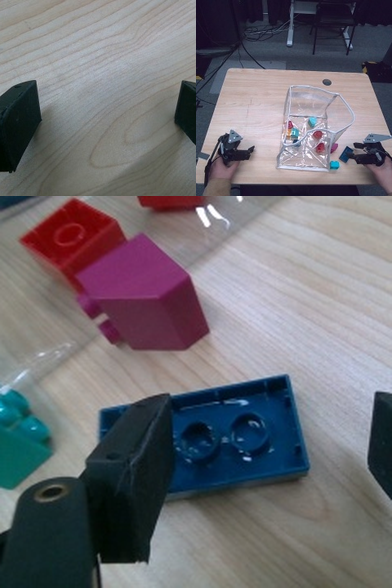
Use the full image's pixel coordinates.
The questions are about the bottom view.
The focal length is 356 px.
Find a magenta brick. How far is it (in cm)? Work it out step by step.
Position in the image: (144, 294)
Edge pixels: (110, 252), (188, 346)
Apparent size = sqrt((188 - 110)^2 + (346 - 252)^2) = 122 px
True size ≈ 4.3 cm
Distance from the camera = focal length * true size / apparent size = 356 * 4.3 / 122 = 12.5 cm
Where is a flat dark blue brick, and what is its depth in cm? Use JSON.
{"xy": [239, 437], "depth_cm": 11.8}
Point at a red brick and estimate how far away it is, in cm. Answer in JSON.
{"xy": [71, 237], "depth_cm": 15.3}
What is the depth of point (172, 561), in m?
0.108
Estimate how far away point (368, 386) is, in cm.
12.4
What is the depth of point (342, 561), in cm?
10.2
